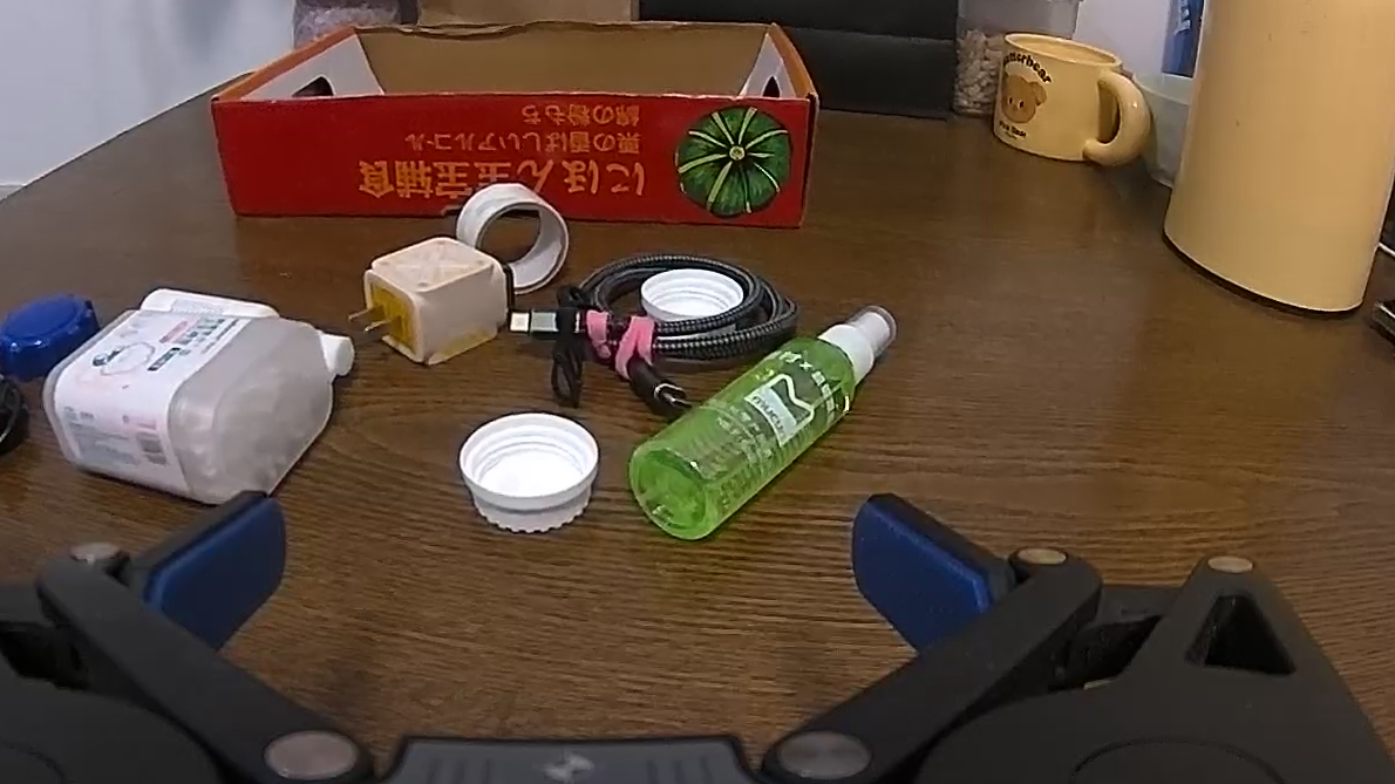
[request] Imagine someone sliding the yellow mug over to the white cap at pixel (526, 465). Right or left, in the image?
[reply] left
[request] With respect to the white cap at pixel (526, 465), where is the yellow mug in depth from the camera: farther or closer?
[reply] farther
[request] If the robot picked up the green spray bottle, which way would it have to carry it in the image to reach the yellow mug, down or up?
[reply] up
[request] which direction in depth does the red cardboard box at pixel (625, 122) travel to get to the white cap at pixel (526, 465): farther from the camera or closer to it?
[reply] closer
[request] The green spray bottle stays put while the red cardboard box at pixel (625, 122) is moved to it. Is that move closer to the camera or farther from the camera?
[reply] closer
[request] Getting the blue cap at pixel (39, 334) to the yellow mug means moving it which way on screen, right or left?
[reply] right
